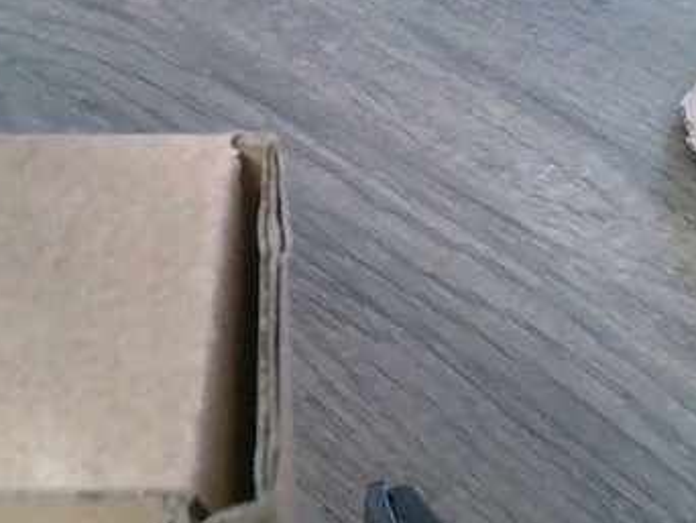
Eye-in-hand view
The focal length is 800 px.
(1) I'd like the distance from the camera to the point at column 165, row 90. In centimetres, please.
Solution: 26.4 cm
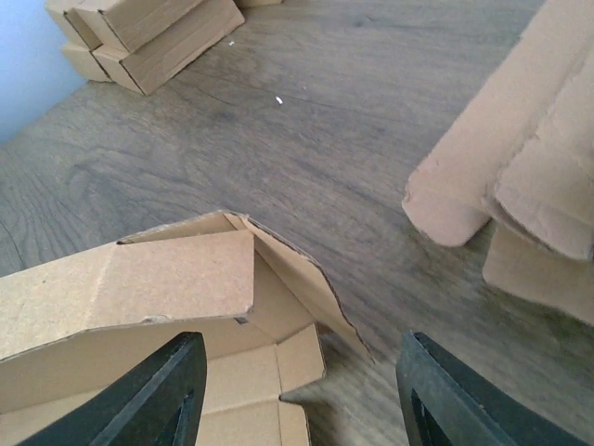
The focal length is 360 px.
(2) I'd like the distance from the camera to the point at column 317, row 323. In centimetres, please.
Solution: 21.1 cm
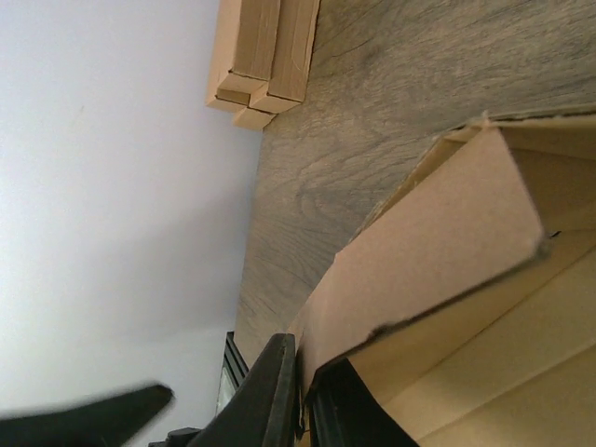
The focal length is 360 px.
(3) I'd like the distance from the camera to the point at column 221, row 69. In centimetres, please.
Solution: 50.8 cm
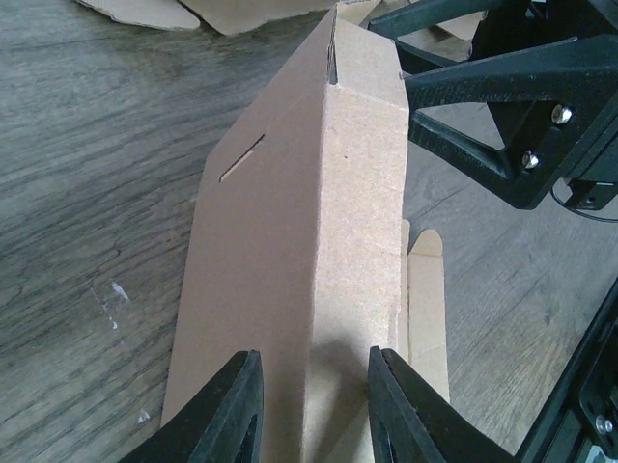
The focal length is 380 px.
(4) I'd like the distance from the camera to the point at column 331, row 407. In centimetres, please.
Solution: 8.7 cm
